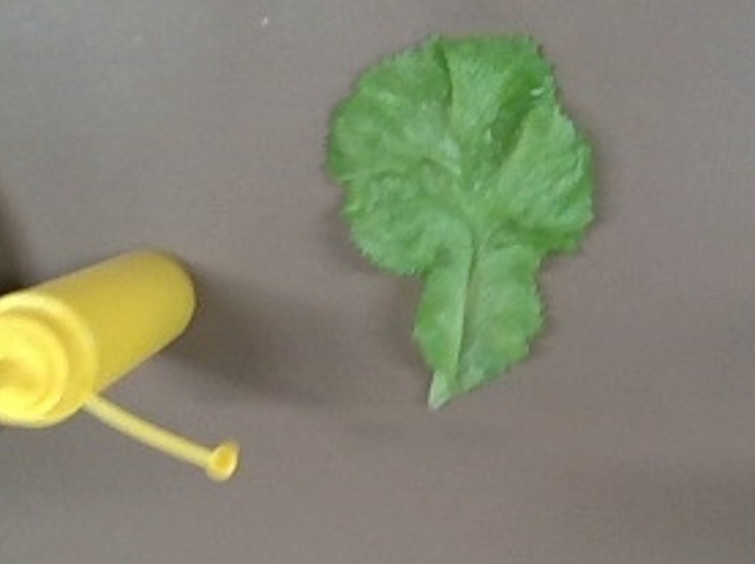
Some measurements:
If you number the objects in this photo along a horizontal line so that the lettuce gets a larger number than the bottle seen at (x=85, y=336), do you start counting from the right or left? Left.
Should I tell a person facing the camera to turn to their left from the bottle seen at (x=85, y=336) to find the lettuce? Yes.
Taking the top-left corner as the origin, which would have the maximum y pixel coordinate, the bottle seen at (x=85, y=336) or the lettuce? The bottle.
